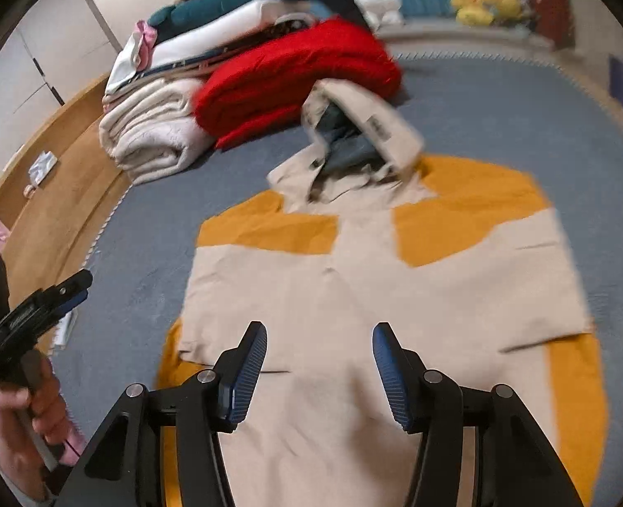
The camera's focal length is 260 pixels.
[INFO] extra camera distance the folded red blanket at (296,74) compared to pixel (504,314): 30.3 cm
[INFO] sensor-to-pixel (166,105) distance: 66.9 cm
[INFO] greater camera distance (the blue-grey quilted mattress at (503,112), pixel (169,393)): the blue-grey quilted mattress at (503,112)
